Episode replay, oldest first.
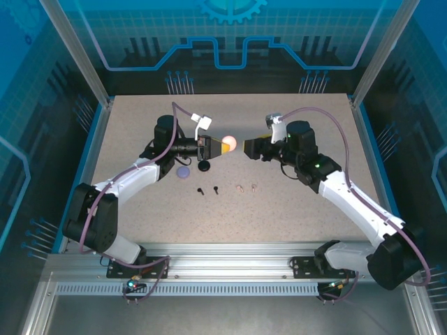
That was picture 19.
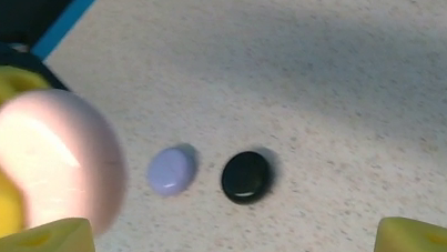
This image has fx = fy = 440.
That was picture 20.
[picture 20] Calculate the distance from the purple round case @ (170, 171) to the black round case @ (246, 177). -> 8.4 cm
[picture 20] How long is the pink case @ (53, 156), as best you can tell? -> 4.6 cm
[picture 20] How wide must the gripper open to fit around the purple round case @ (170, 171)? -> 4.7 cm
